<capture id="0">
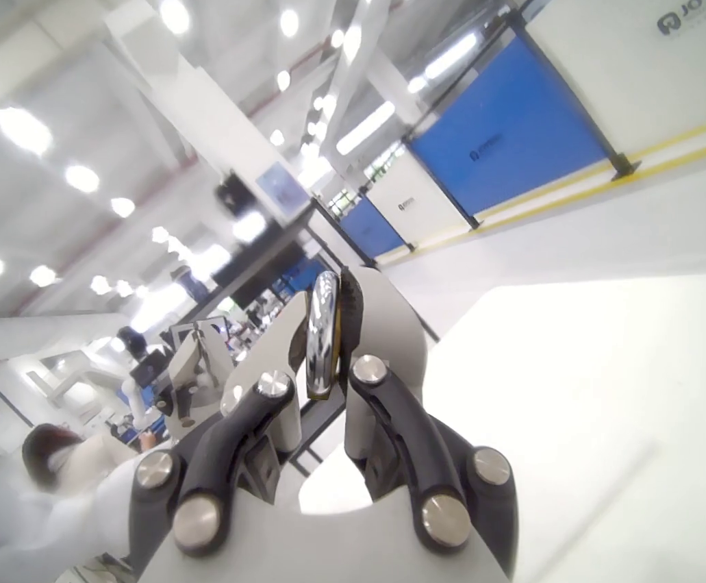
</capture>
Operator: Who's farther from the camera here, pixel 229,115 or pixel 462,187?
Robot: pixel 229,115
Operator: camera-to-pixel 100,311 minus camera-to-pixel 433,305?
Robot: around 3.31 m
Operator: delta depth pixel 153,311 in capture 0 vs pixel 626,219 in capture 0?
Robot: around 4.35 m
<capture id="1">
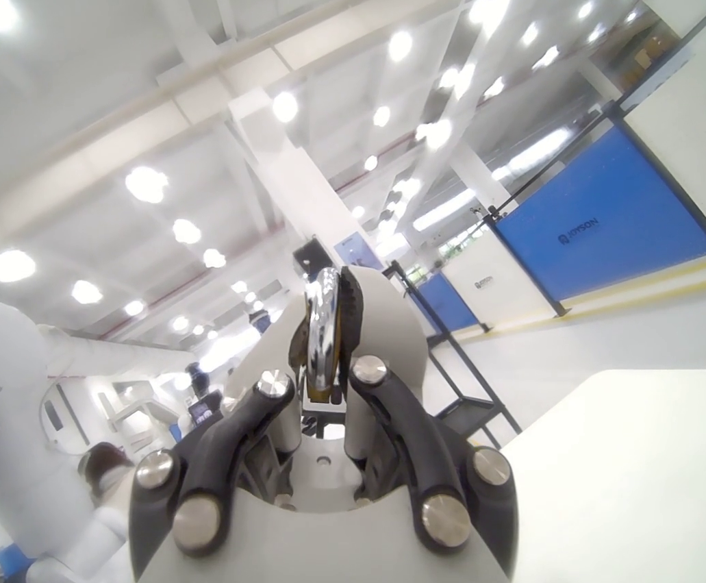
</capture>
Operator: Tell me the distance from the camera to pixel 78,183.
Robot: around 2.86 m
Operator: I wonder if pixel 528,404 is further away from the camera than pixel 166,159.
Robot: no
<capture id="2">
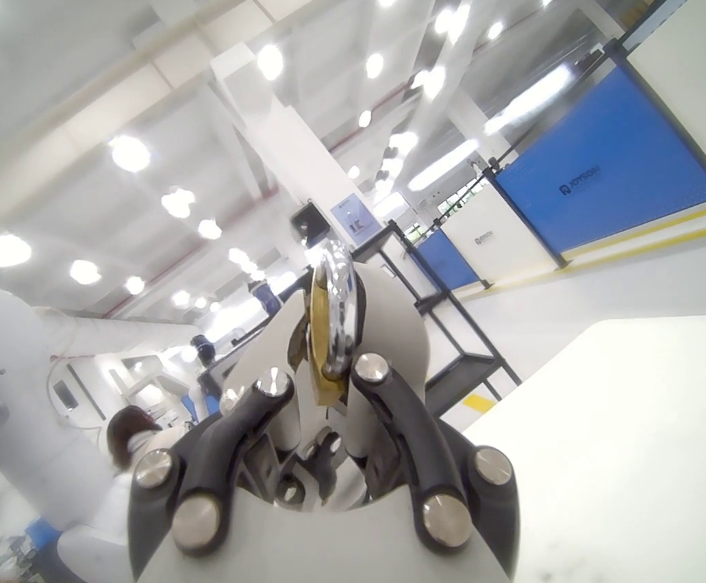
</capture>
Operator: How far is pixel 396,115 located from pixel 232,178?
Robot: around 2.99 m
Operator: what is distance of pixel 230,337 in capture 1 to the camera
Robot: around 6.65 m
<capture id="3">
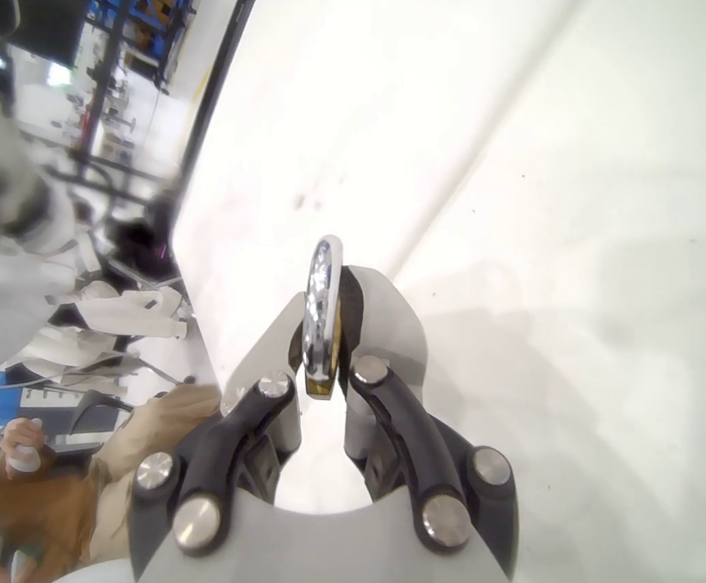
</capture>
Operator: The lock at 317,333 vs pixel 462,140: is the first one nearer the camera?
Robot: yes
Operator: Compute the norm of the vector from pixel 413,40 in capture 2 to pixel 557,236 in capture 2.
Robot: around 3.55 m
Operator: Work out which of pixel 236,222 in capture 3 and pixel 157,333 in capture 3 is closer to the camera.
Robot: pixel 236,222 in capture 3
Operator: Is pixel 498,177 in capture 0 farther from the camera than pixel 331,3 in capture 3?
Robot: yes
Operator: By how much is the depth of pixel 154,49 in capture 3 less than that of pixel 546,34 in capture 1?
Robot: 2.41 m
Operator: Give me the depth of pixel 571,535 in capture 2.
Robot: around 0.31 m
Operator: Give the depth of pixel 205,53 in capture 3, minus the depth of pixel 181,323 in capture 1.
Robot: -3.92 m
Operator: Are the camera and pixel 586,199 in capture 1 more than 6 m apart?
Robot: no
